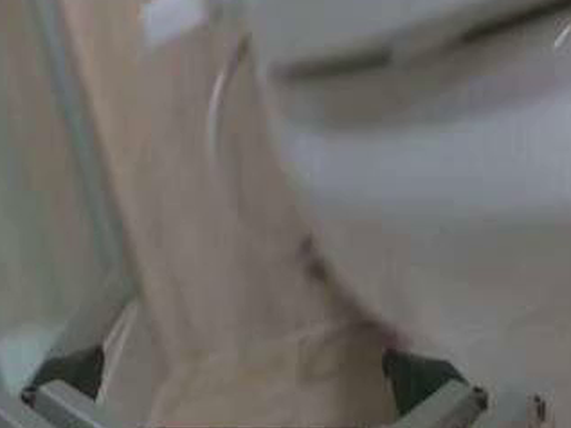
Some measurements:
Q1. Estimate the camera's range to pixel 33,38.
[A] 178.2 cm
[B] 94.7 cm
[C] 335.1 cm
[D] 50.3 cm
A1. B

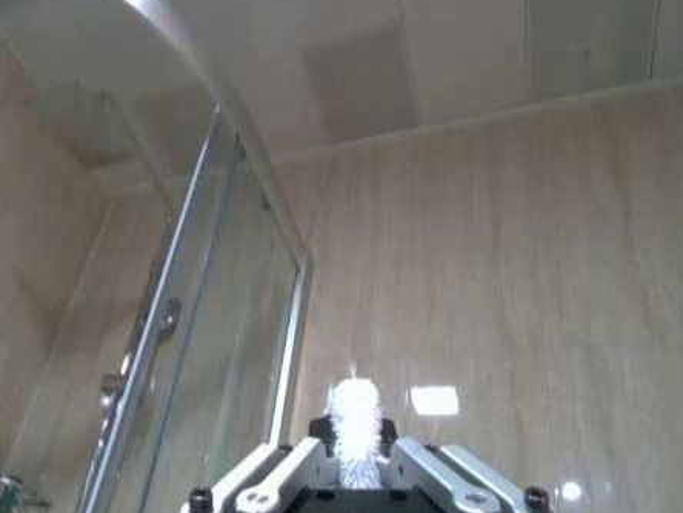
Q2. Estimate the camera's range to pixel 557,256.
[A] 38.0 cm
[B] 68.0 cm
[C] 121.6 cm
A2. C

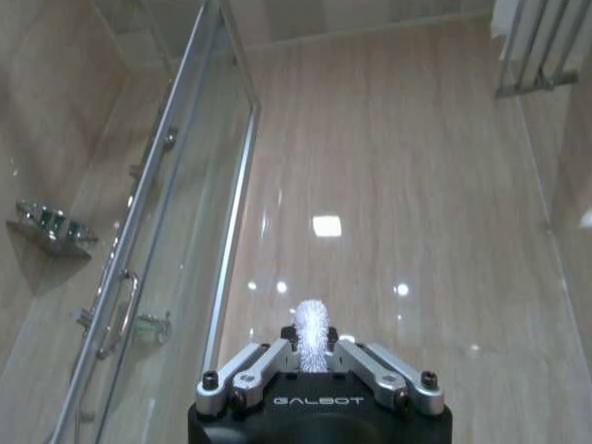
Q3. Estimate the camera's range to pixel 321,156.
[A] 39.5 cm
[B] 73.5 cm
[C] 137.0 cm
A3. C

